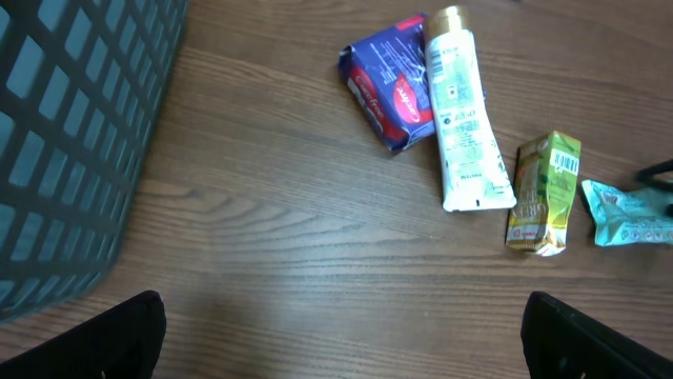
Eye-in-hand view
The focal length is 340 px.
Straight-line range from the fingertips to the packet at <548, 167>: 36.9 centimeters.
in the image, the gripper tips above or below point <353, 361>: Above.
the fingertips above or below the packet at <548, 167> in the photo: Below.
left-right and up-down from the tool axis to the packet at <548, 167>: 23.3 centimeters to the right and 7.1 centimeters down.
